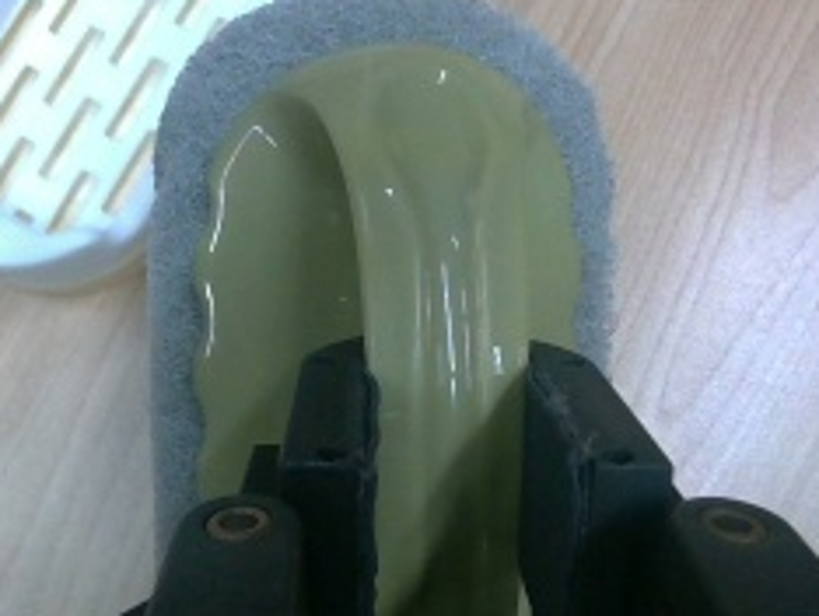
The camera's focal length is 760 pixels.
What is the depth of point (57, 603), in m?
0.182
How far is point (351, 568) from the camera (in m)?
0.078
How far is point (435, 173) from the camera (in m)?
0.098
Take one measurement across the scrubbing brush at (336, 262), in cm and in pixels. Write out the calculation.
Real size ≈ 7.9 cm
Edge pixels: (152, 269), (614, 252)
Size in the image = sqrt((614 - 152)^2 + (269 - 252)^2) = 462 px
